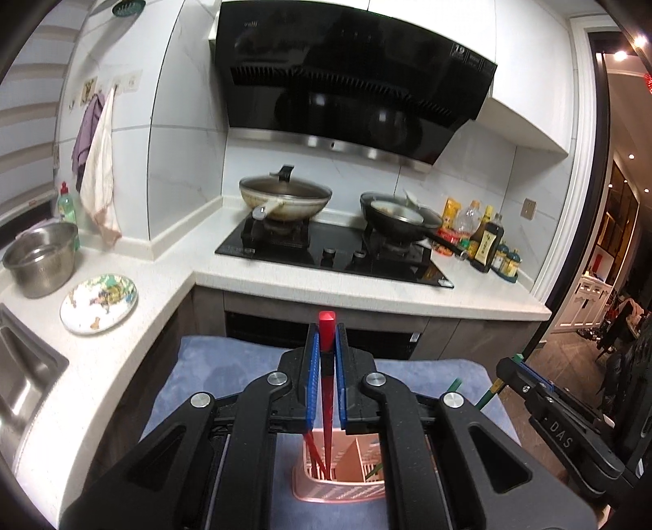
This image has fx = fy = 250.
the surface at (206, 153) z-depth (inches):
31.2
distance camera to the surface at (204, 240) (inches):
28.9
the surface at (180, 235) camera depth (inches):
27.7
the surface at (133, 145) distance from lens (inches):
16.9
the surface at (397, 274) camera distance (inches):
30.1
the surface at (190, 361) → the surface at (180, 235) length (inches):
18.3
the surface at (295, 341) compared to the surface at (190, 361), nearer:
surface at (190, 361)
